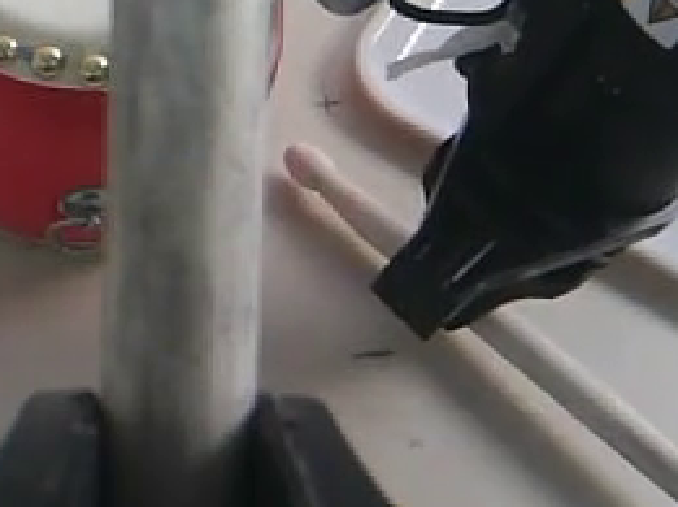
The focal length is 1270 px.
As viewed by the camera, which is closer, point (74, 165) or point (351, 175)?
point (74, 165)

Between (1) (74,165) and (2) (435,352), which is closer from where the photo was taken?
(1) (74,165)

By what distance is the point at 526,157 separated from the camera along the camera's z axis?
367 mm

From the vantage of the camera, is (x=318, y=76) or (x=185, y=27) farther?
(x=318, y=76)

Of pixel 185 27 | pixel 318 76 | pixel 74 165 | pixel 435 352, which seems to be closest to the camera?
pixel 185 27

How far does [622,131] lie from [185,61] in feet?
0.841

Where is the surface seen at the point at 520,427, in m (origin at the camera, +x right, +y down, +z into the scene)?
(0.058, 0.056, 0.437)

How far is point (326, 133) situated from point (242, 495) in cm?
37.7

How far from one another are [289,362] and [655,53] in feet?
0.538

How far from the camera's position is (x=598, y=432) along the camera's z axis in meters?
0.443

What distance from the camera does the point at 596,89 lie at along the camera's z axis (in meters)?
0.341

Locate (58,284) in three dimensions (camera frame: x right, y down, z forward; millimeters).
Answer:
(-93, 11, 421)

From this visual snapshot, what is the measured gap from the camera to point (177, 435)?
0.353 feet

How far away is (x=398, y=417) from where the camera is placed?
42.7 centimetres

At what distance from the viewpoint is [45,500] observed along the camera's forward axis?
93 mm

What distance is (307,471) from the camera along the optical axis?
101 mm

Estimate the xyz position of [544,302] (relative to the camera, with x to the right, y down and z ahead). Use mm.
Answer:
(71, 17, 467)

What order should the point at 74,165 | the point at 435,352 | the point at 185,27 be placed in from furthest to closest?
the point at 435,352 → the point at 74,165 → the point at 185,27

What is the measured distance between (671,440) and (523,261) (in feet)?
0.341

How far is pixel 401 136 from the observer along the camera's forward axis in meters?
0.491

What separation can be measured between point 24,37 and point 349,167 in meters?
0.165

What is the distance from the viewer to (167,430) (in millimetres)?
108
